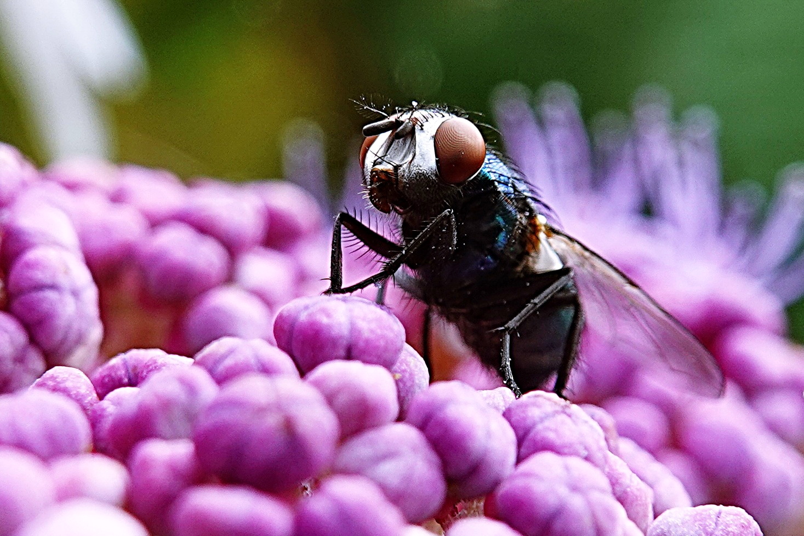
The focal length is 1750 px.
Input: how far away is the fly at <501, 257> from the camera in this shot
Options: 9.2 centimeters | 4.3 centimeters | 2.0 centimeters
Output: 4.3 centimeters
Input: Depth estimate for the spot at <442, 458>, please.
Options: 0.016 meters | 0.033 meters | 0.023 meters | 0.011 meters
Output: 0.033 meters
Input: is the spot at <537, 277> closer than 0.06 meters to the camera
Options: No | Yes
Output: Yes
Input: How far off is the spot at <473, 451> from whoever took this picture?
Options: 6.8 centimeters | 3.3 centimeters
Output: 3.3 centimeters
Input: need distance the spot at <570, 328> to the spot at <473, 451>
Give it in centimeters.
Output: 1.2 centimeters
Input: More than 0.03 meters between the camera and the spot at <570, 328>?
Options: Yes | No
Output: Yes
